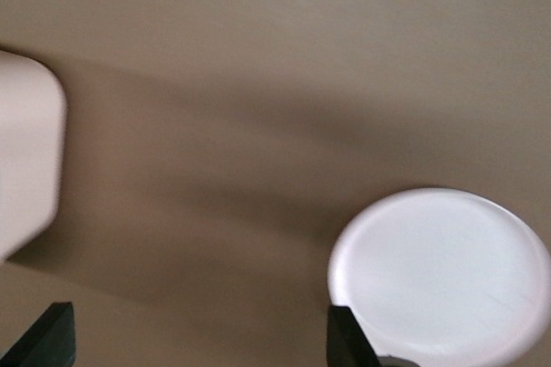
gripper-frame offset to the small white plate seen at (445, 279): Right 212 millimeters, down 82 millimeters, forward 230 millimeters
